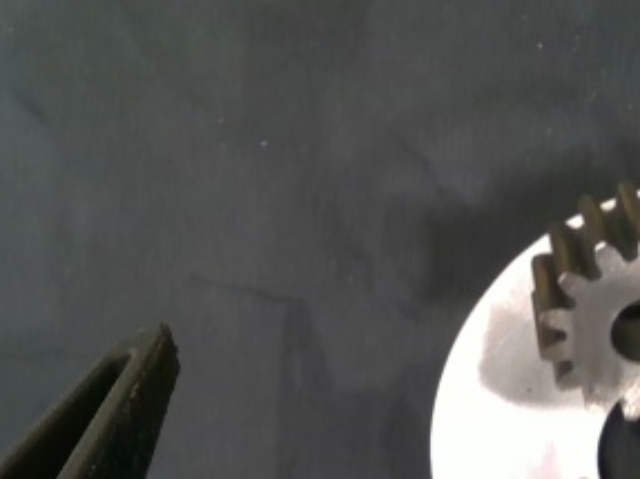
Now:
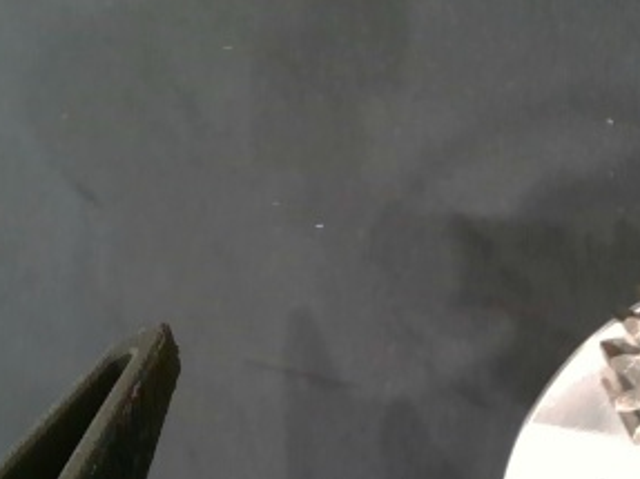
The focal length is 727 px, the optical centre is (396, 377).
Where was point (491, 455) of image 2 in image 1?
[423, 368]
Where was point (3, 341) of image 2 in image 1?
out of view
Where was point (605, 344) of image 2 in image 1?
[531, 255]
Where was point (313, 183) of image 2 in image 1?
[257, 102]
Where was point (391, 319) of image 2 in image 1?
[331, 236]
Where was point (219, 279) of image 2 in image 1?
[165, 195]
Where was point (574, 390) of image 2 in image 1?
[502, 301]
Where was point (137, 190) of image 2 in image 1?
[85, 106]
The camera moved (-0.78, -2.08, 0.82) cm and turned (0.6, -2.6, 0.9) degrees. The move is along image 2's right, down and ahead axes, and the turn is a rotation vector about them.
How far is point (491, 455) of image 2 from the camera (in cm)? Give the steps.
Match in image 1: (423, 368)
Lens distortion: small
Corrected for the turn = (423, 368) rotated by (-0.6, 2.6, -0.9) degrees = (456, 375)
Shift in y = 375 − 455 = -80 px
Pixels from centre = 375 − 377 = -2 px
Depth = (focal length × move down − pixels from centre × move ahead) / shift = (727 × (-2.08) − (-2) × 0.82) / (-80) = (-1512.16 − (-1.64)) / (-80) = -1510.52 / (-80) = 18.9 cm
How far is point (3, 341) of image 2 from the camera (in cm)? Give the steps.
Match in image 1: out of view, so can't triangulate
Depth ≈ 20.6 cm
